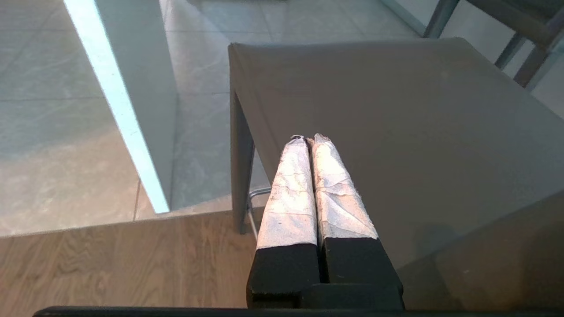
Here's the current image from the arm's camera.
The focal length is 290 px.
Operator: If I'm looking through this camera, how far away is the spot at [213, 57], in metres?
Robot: 1.487 metres
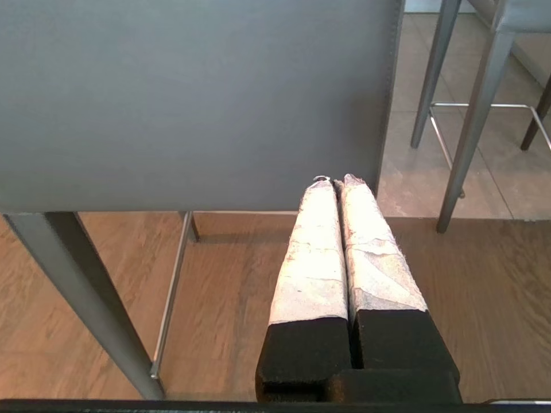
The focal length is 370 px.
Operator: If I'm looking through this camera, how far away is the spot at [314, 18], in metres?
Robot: 0.228 metres
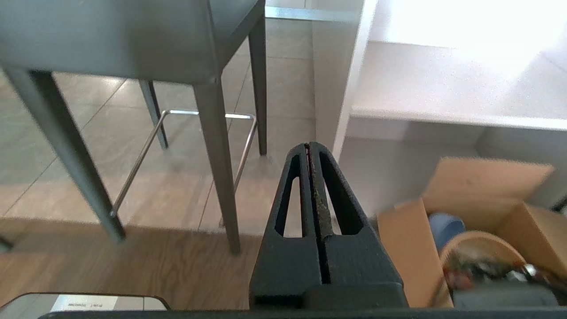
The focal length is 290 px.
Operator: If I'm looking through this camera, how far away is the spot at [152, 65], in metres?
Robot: 0.444 metres
